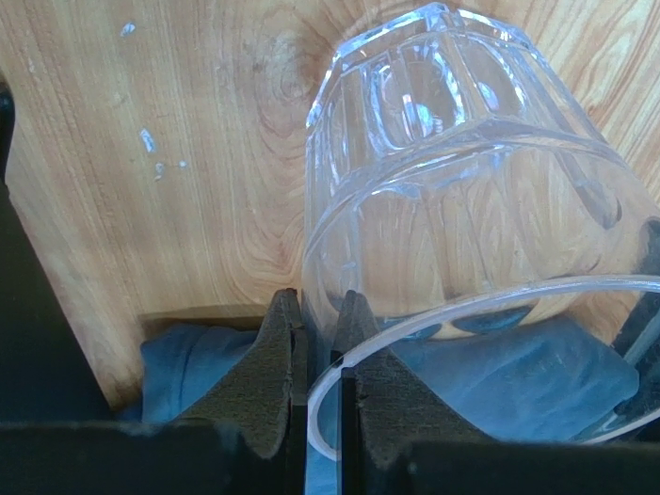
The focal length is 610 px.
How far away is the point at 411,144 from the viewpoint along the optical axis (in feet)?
0.41

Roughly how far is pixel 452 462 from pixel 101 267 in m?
0.22

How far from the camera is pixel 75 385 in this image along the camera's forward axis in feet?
0.69

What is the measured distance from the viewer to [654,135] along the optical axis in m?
0.20

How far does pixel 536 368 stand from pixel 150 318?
0.541ft

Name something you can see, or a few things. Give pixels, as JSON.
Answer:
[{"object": "clear glass", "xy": [469, 210]}]

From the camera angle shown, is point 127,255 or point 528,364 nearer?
point 528,364

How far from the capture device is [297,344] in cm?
10.4

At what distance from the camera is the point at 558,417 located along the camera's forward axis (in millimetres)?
156

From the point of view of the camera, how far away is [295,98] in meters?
0.18

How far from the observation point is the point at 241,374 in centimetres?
9.2

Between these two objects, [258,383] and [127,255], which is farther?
[127,255]

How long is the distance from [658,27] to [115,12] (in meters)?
0.15

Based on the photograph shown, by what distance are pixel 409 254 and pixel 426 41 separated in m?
0.07

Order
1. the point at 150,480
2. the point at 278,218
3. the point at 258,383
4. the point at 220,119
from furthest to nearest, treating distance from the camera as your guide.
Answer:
1. the point at 278,218
2. the point at 220,119
3. the point at 258,383
4. the point at 150,480

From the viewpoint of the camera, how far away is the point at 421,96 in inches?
5.28

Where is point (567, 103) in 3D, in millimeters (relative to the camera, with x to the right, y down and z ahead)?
(55, -33, 140)

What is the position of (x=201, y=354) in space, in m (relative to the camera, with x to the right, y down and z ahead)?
(-0.052, 0.043, 0.249)
